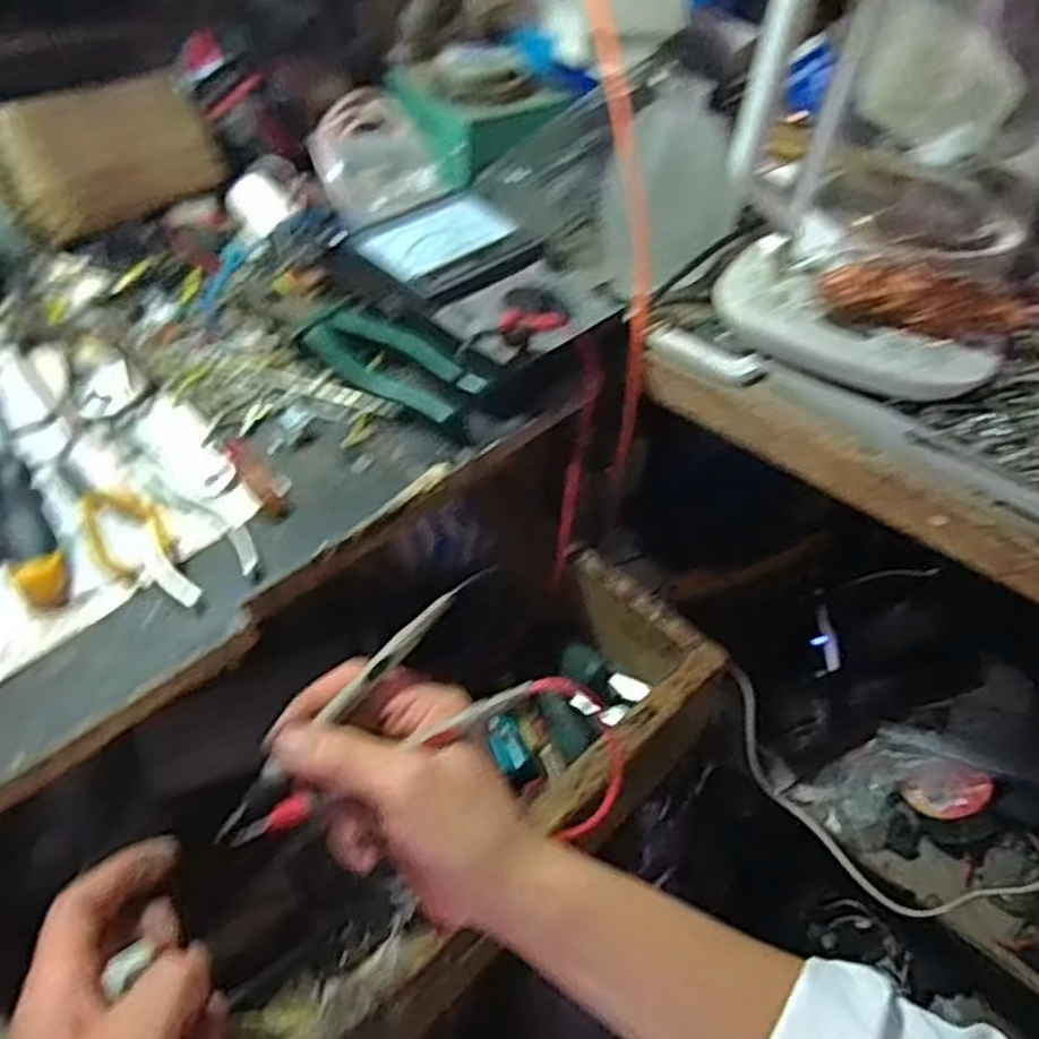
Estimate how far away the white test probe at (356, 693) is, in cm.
38.2
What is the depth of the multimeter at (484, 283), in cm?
55.0
